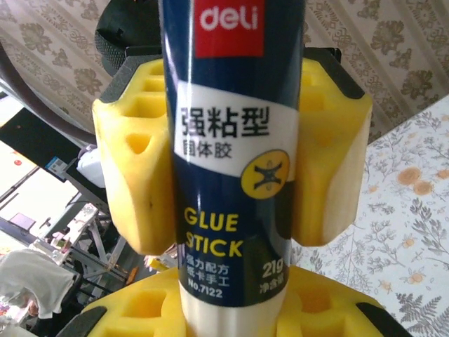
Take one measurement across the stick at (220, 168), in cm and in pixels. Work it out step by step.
Physical span ≈ 2.1 cm
Opposite edges: (172, 168), (294, 168)
Apparent span = 294 − 172 = 122 px
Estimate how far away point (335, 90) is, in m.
0.070
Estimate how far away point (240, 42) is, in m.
0.039
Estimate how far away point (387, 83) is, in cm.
62.8
